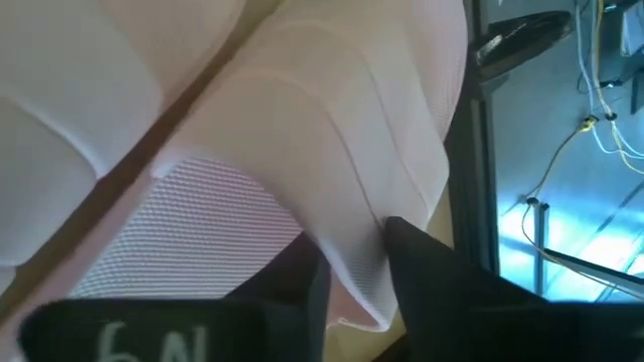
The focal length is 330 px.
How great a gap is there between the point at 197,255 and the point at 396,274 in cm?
7.2

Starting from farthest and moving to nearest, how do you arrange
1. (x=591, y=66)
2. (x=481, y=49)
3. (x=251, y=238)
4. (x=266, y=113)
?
(x=591, y=66) > (x=481, y=49) > (x=251, y=238) > (x=266, y=113)

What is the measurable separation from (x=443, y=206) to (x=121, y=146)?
16.9cm

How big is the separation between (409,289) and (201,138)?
6.7cm

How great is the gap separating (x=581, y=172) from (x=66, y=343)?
281.8 cm

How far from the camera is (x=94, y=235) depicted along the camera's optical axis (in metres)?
0.102

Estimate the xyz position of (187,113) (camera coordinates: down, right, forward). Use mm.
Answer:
(-23, -46, 111)

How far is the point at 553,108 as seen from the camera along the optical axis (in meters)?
1.872

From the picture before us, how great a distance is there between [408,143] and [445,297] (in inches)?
3.04

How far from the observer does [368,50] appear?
0.112 m

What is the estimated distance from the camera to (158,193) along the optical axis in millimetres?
102

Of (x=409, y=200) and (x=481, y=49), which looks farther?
(x=481, y=49)

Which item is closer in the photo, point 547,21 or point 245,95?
point 245,95

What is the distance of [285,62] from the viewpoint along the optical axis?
0.101 meters

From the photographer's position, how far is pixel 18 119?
85mm

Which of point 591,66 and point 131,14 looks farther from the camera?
point 591,66

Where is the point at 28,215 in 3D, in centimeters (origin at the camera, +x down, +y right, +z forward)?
(1.0, -8.3, 9.1)

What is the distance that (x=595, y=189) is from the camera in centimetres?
236.8

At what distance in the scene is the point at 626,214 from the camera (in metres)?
2.775

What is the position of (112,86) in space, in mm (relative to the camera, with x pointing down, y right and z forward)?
(-28, -62, 95)

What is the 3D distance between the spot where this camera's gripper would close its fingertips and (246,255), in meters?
0.046

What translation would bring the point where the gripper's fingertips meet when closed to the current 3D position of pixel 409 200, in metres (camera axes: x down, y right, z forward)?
(-0.010, 0.024, 0.018)

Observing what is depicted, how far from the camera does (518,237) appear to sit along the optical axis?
1961 mm

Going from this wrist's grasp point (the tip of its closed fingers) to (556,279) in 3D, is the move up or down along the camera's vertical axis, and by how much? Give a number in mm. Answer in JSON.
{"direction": "down", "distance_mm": 691}

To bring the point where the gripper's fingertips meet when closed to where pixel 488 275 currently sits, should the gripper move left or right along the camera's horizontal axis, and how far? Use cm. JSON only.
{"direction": "right", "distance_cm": 2.4}

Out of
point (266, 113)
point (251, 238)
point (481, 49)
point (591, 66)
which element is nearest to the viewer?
point (266, 113)

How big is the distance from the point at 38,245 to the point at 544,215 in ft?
8.025
